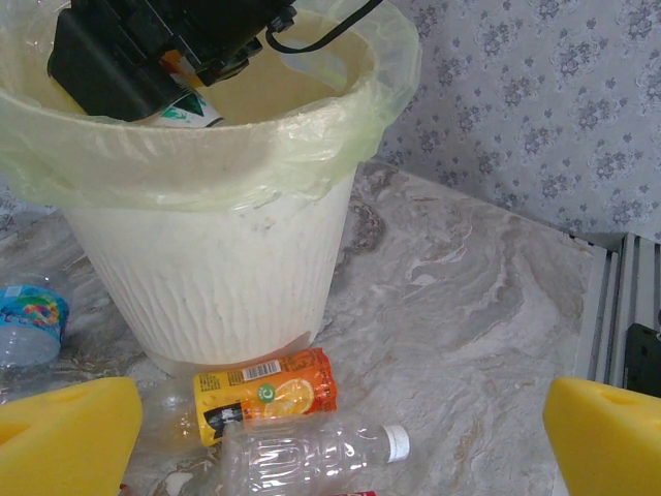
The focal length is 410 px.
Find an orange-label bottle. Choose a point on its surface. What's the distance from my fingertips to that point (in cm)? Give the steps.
Where the fingertips would meet: at (341, 401), depth ≈ 9.3 cm
Orange-label bottle: at (294, 384), depth ≈ 36.3 cm
Forward = object depth − fingertip depth = 36.3 − 9.3 = 27.0 cm
Right of the fingertips ≈ -3.8 cm
Down from the fingertips ≈ 8.7 cm
Straight-line distance = √(forward² + right² + down²) = √(27.0² + (-3.8)² + 8.7²) = 28.6 cm
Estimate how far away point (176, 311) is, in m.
0.320
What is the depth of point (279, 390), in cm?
35.9
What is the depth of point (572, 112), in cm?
61.4
